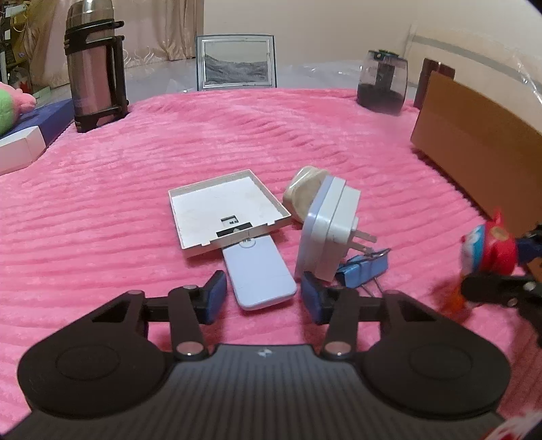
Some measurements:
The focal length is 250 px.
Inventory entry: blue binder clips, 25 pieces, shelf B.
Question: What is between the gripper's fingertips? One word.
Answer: Block

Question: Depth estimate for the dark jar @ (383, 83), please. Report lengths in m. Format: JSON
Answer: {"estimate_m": 0.496}

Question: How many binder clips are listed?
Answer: 25 pieces

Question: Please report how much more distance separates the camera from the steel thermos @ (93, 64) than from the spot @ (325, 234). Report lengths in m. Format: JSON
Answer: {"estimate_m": 0.201}

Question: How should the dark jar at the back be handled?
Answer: Grip it gently around its sides and keep it upright.

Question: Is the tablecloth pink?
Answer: Yes, it's pink.

